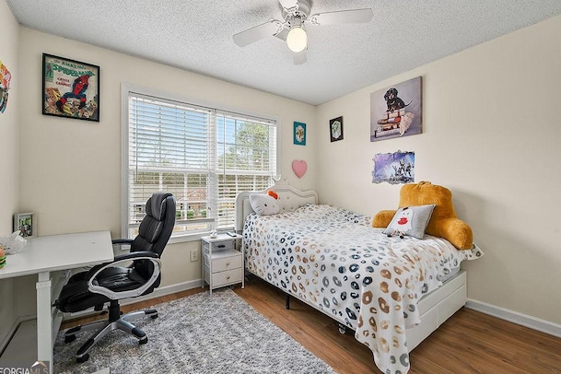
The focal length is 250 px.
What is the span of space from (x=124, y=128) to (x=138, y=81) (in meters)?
0.51

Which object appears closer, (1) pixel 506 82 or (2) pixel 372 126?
(1) pixel 506 82

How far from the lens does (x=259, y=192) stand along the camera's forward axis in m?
3.40

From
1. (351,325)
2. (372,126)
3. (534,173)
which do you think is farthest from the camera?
(372,126)

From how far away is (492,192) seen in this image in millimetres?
2251

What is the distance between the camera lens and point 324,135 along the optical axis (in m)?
3.95

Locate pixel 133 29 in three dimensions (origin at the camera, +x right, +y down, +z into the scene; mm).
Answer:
(-1223, -1314, 2104)

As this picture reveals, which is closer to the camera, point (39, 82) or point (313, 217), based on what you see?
point (39, 82)

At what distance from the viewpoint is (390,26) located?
201 centimetres

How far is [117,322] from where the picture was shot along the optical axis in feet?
6.32

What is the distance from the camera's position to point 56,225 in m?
2.21

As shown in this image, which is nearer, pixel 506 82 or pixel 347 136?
pixel 506 82

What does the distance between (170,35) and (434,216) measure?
2.87m

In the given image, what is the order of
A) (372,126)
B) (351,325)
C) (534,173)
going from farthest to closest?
(372,126) > (534,173) > (351,325)

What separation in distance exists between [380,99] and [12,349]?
3994mm

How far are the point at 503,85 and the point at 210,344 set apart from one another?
10.6 ft

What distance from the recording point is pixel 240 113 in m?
3.27

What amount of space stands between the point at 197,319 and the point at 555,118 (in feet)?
11.0

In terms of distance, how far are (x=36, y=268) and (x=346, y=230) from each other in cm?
225

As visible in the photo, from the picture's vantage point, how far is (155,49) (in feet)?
7.92

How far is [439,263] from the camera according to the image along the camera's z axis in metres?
1.89

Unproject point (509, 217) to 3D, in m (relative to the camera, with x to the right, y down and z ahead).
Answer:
(2.00, 0.27, 2.16)

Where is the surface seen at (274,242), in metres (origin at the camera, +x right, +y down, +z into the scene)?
(-0.05, 0.56, 2.54)
